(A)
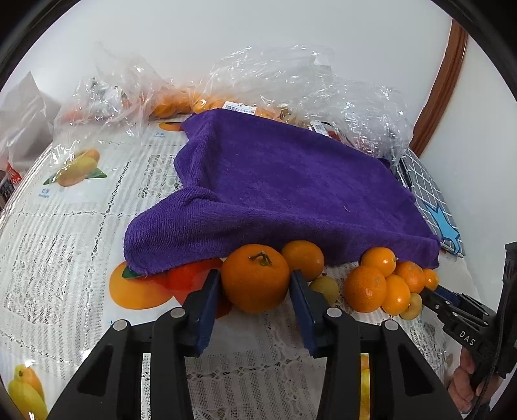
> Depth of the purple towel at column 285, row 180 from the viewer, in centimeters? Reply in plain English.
The camera is 23 centimeters from the purple towel at column 285, row 180.
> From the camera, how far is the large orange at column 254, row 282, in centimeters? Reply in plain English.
Around 10 centimeters.
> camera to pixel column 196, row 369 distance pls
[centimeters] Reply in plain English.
I'd say 9 centimeters.
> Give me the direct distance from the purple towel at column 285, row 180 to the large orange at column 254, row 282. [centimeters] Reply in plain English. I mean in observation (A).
My estimate is 15 centimeters.
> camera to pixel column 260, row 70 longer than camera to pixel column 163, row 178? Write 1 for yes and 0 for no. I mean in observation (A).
1
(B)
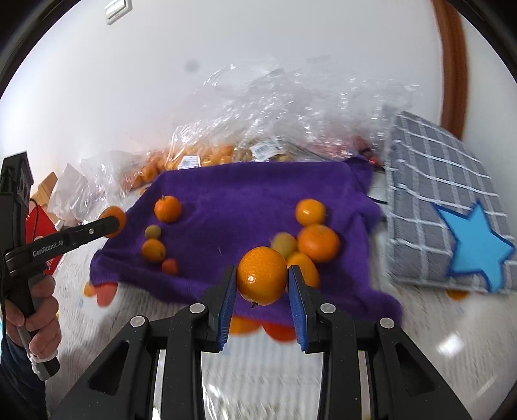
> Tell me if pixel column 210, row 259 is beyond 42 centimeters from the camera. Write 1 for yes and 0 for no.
0
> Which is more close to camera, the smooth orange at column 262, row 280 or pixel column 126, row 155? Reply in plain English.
The smooth orange at column 262, row 280 is in front.
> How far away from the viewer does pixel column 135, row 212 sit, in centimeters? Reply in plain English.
I'd say 28 centimeters.
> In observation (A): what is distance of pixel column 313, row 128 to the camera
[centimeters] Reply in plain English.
Estimated at 32 centimeters.
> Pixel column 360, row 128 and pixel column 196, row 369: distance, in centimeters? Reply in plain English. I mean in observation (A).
They're about 47 centimeters apart.
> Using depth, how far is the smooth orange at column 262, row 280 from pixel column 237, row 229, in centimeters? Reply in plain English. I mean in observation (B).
~15 centimeters
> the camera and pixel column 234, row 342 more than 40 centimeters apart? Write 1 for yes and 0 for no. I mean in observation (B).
0
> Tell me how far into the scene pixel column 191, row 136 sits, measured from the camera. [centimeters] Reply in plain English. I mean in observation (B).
Estimated at 38 centimeters.
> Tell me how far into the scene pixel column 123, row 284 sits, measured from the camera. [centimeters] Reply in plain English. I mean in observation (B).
Depth: 22 centimeters.
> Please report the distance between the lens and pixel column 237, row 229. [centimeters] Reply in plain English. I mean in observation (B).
25 centimeters or so.
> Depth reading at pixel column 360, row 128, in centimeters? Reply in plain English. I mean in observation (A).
The camera is 35 centimeters from pixel column 360, row 128.
